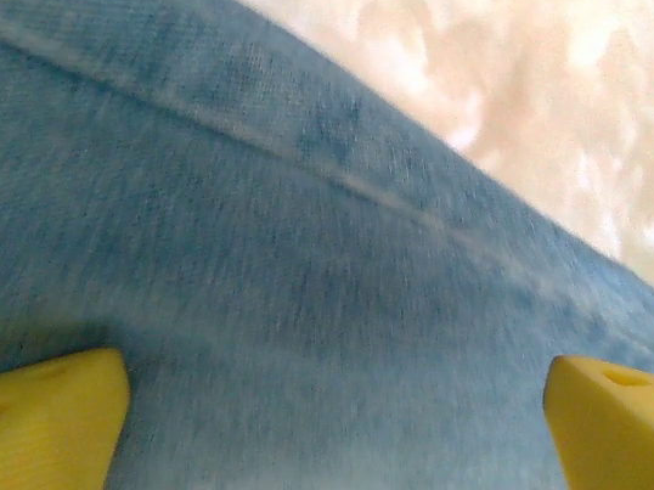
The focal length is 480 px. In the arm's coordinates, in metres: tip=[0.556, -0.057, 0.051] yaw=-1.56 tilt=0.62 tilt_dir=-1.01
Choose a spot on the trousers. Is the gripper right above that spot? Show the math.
Trousers: at (255, 271)
Spot straight below the gripper: (288, 336)
Error right in the image ~ -0.008 m
Error up in the image ~ 0.017 m
Image right, in the arm's axes = (cos(yaw), sin(yaw)) = (cos(-1.56), sin(-1.56)) = (0.011, -1.000)
Image up, in the arm's axes = (-sin(yaw), cos(yaw)) = (1.000, 0.011)
Move = error right * image right + error up * image up = -0.008 * (0.011, -1.000) + 0.017 * (1.000, 0.011) = (0.017, 0.008) m
Goal = tip + move = (0.556, -0.057) + (0.017, 0.008) = (0.573, -0.049) m
Distance to move = sqrt(0.017**2 + 0.008**2) = 0.019 m
Lined up (within 0.02 m)? 0.019 < 0.02, so yes
